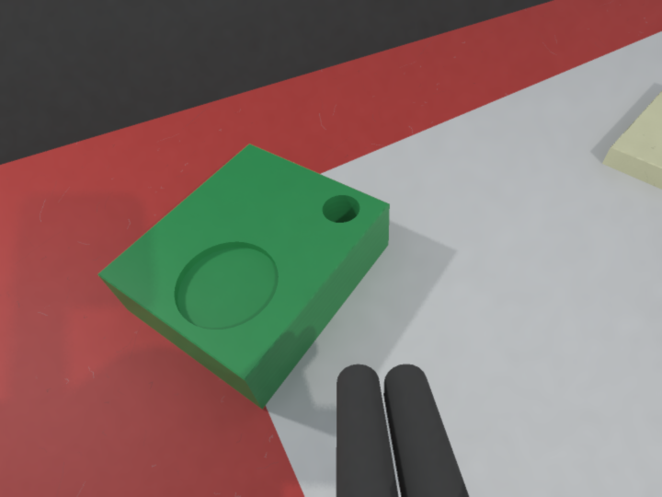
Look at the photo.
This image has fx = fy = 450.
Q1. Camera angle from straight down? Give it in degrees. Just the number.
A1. 38

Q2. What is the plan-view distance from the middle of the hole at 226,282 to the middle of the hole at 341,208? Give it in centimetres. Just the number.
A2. 6

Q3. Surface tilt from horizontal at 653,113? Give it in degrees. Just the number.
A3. 0

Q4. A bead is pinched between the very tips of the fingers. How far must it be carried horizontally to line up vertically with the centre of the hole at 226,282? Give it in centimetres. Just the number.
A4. 8

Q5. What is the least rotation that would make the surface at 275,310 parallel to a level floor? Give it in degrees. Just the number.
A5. 0

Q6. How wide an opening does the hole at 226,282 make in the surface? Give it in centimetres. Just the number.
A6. 4

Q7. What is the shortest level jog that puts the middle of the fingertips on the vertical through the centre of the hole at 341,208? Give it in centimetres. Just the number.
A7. 9

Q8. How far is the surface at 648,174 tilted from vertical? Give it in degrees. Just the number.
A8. 0

